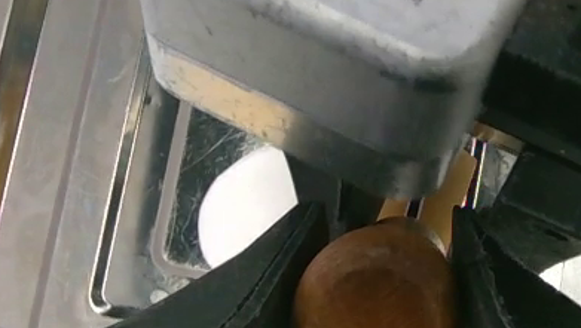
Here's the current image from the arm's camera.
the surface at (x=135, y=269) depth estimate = 12 in
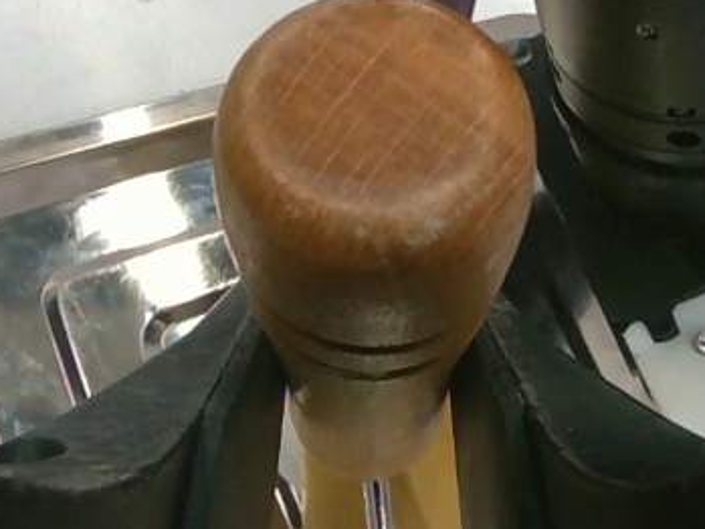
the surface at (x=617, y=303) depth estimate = 8 in
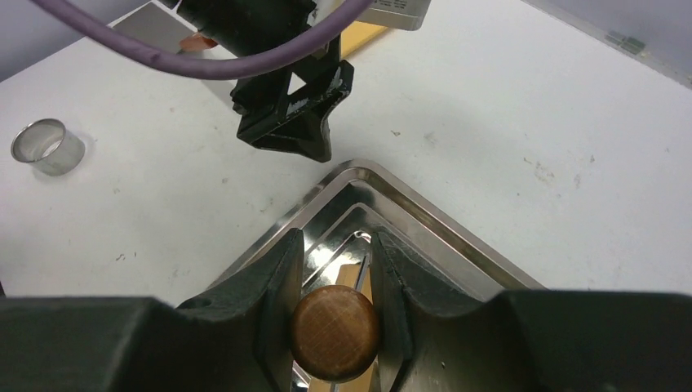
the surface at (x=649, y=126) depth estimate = 15 in
